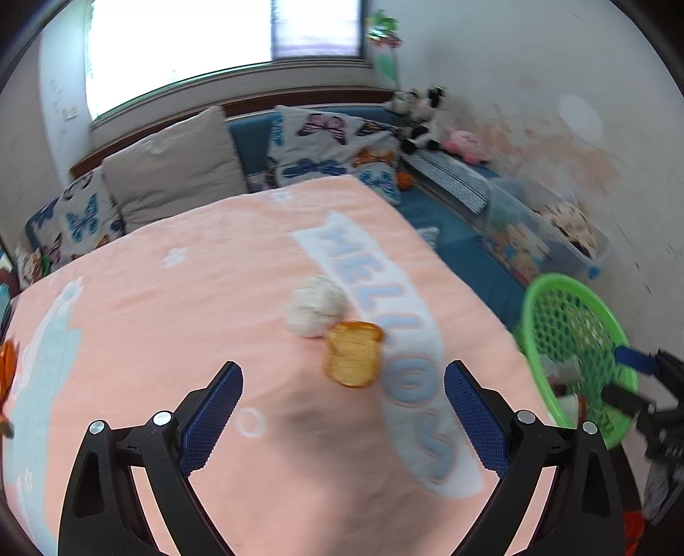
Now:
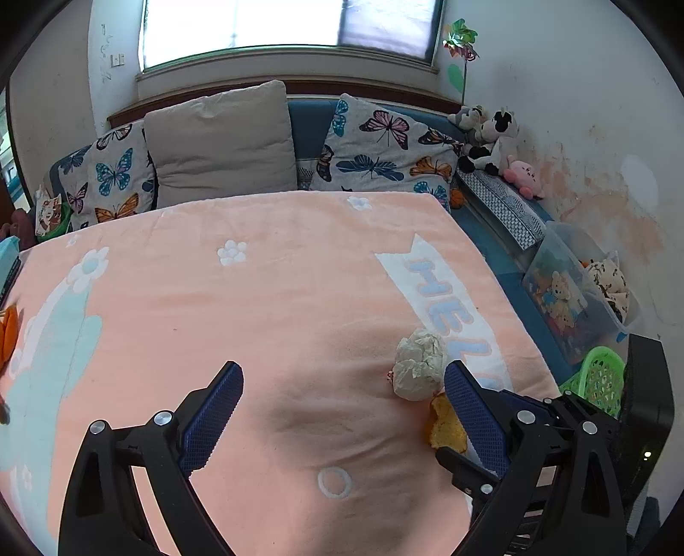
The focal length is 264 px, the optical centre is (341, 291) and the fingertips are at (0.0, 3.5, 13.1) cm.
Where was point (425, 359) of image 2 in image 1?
[309, 296]
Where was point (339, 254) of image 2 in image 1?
[258, 238]
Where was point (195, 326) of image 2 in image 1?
[147, 314]
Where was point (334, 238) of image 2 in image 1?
[255, 227]
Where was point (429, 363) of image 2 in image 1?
[313, 298]
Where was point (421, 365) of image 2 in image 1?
[305, 300]
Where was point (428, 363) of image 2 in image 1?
[312, 298]
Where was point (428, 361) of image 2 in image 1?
[312, 296]
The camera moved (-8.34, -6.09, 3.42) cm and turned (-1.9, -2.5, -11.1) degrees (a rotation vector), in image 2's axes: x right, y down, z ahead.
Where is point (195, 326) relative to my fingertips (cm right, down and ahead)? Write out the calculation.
Match in image 1: (147, 314)
Lens distortion: too large to triangulate
Depth by eye ~ 23.7 cm
Right of the camera ~ -14.8 cm
Down from the camera ~ 3.6 cm
From the fingertips = (right, down, depth) - fingertips = (-14.8, 3.6, 23.7) - (0.0, 3.5, 13.1) = (-14.8, 0.1, 10.6) cm
Would the fingertips close on that exact spot? no
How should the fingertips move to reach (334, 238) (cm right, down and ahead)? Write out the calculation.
Match in image 1: (255, 227)
Lens distortion: too large to triangulate
Depth by eye ~ 34.4 cm
Right of the camera = (x - centre x) * depth / focal length = (334 - 341) * 34.4 / 264 = -0.9 cm
Down from the camera = (y - centre y) * depth / focal length = (238 - 291) * 34.4 / 264 = -6.9 cm
From the fingertips = (right, down, depth) - fingertips = (-0.9, -6.9, 34.4) - (0.0, 3.5, 13.1) = (-0.9, -10.4, 21.3) cm
Would the fingertips close on that exact spot? no
